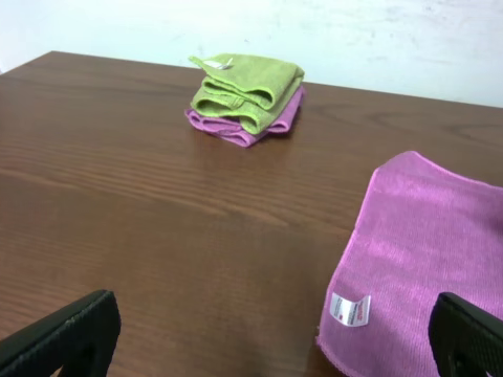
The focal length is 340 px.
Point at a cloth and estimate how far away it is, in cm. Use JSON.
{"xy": [480, 241], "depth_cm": 32.6}
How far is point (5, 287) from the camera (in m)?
0.266
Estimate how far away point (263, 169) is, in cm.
40.0
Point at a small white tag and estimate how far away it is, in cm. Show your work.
Location: (349, 312)
Edge pixels: (330, 309), (367, 311)
Size in pixels = √((367 - 330)² + (311 - 309)²) = 37 px
Actual size ≈ 3.0 cm
Distance from the camera = focal length · actual size / size in pixels = 340 · 3.0 / 37 = 27.6 cm
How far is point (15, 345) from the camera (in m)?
0.063
